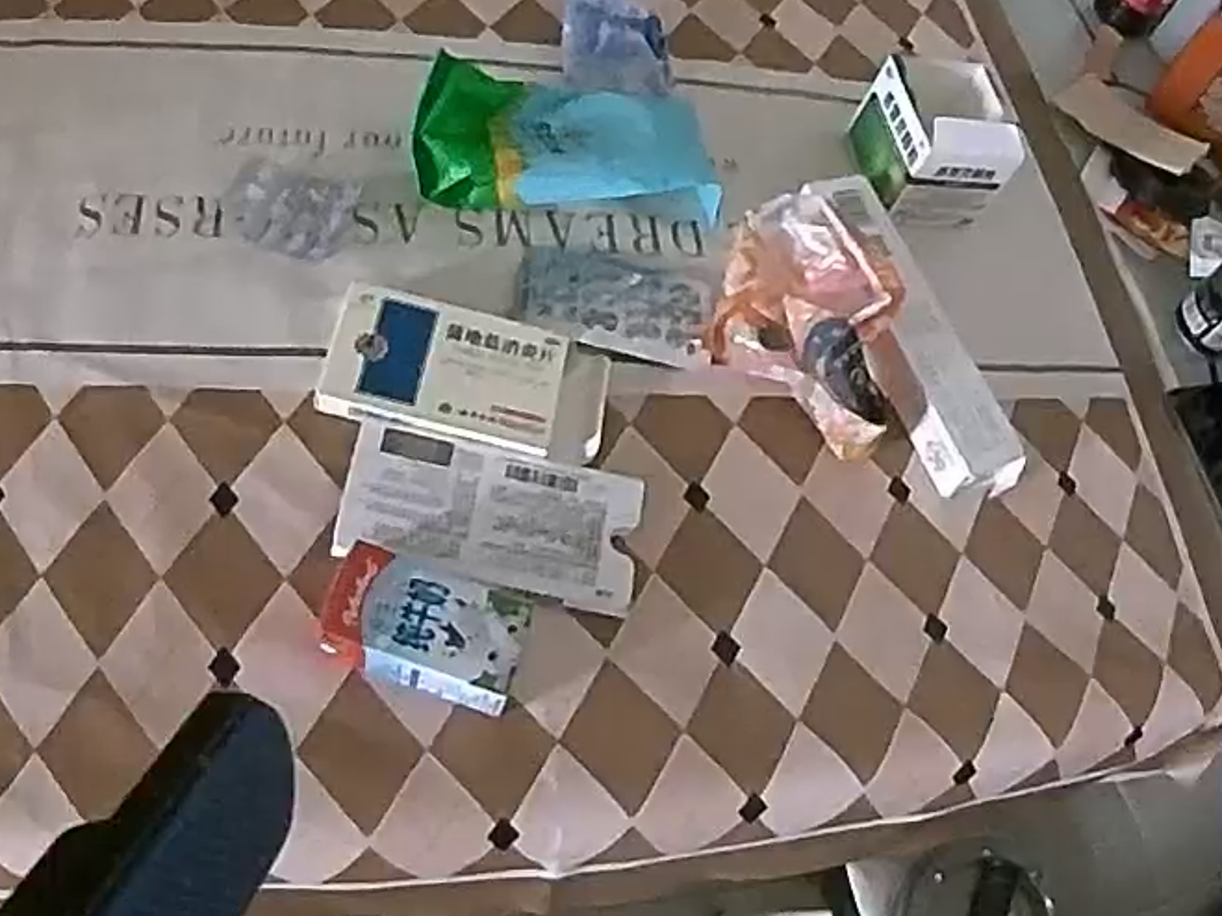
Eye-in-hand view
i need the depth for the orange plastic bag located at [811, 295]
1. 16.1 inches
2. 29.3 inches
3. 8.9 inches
2.
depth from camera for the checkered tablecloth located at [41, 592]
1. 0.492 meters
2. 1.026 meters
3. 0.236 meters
1.
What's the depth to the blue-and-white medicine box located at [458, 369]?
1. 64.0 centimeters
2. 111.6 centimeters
1.
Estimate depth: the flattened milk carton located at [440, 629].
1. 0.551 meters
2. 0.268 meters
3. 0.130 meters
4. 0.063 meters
1.
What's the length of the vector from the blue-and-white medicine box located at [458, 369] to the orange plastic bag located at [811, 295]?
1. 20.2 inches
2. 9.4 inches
2.
